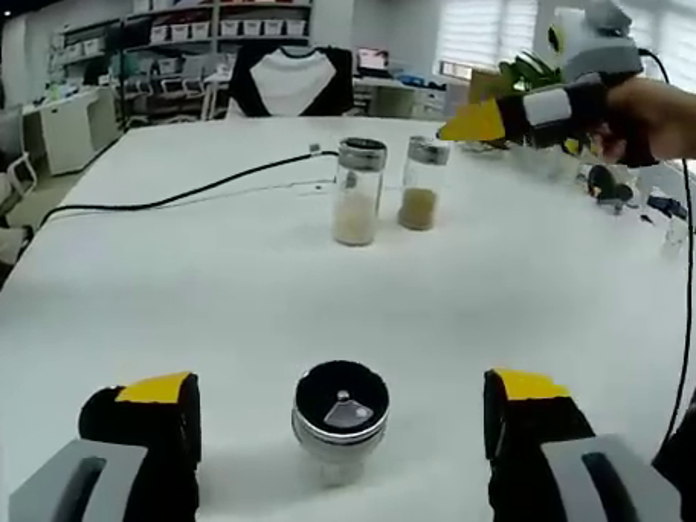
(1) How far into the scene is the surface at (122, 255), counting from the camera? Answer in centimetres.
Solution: 32.3 cm
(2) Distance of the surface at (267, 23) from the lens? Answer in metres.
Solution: 3.578 m
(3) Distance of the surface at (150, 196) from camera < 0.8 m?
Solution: yes
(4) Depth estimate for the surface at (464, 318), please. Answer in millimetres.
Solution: 308 mm
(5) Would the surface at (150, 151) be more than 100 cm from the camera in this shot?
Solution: no
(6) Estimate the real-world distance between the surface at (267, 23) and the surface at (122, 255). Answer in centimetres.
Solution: 476.5 cm
